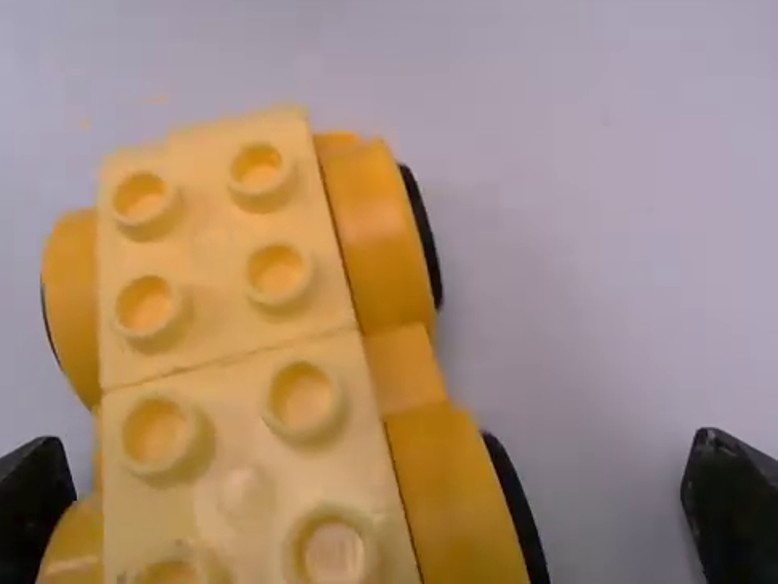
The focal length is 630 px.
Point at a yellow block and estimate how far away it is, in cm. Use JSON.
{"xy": [460, 524], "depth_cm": 6.8}
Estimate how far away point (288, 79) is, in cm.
15.2
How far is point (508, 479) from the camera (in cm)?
7.8
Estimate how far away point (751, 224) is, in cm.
12.1
